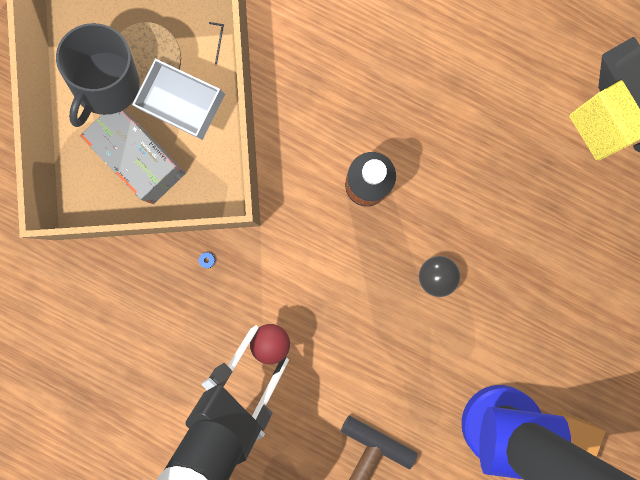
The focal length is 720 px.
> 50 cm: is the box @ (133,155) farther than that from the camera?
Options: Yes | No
Yes
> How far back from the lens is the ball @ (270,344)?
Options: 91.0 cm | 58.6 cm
91.0 cm
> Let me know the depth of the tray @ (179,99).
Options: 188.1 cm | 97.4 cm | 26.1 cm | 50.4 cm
97.4 cm
